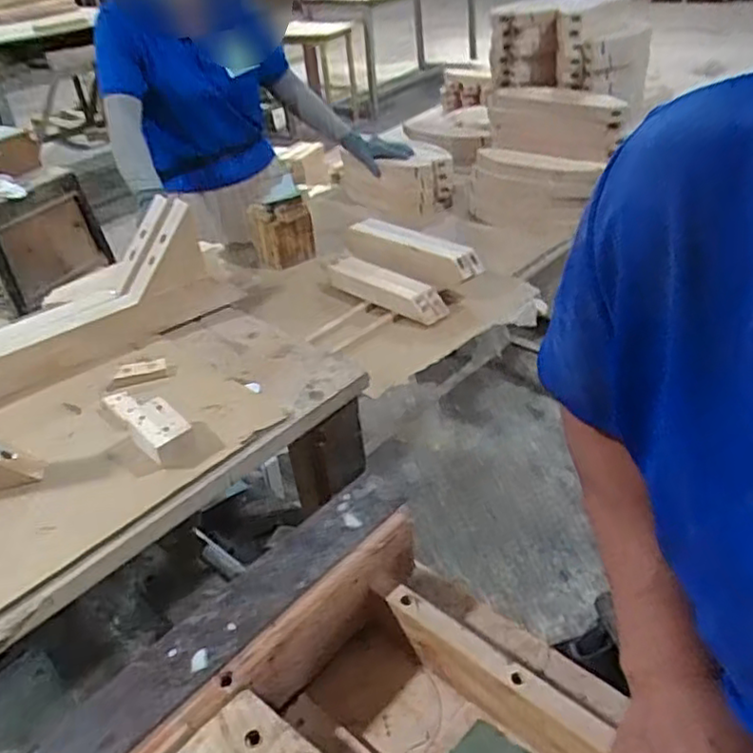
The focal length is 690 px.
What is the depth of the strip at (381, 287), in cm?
137.8
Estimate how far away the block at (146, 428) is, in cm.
61.2
